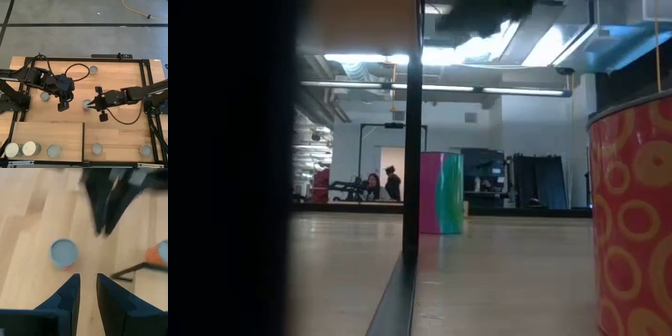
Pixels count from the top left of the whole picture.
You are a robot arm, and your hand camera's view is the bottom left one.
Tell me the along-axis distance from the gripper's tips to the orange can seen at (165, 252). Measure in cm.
roughly 27.6 cm
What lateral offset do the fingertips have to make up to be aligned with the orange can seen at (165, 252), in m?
0.231 m to the right
